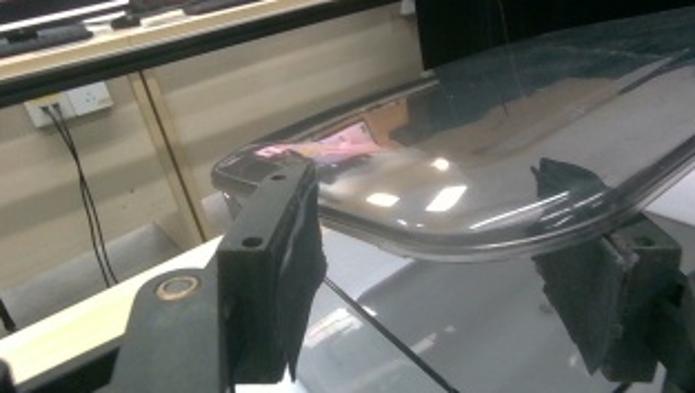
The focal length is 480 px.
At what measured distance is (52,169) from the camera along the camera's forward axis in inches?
47.05

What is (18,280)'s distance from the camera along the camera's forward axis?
4.071 feet

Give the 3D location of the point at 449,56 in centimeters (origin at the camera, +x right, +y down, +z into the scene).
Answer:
(29.8, -40.7, 136.5)

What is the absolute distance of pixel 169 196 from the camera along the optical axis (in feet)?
4.568

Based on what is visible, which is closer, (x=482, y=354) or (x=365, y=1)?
(x=482, y=354)

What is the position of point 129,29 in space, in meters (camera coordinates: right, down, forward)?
(-0.604, -0.466, 1.361)

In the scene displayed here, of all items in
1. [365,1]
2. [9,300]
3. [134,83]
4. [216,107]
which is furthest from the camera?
[9,300]

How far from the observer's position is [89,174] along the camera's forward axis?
1248 millimetres

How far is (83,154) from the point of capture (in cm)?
122.4

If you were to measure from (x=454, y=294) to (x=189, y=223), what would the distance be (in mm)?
1324

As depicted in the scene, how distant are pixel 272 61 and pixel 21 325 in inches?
42.74

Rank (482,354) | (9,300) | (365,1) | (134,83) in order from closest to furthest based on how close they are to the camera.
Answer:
(482,354), (365,1), (134,83), (9,300)

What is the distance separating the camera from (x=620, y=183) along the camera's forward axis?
0.089m

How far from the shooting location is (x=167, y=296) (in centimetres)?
7.1

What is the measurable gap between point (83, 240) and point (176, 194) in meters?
0.257

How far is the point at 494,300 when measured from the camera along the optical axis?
9.80 inches

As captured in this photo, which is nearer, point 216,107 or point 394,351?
point 394,351

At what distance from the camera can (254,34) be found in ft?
3.280

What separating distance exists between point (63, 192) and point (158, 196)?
0.229m

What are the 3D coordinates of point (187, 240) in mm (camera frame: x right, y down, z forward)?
(-493, 136, 1545)

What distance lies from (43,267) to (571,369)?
4.466 ft

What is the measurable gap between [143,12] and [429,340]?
5.171ft
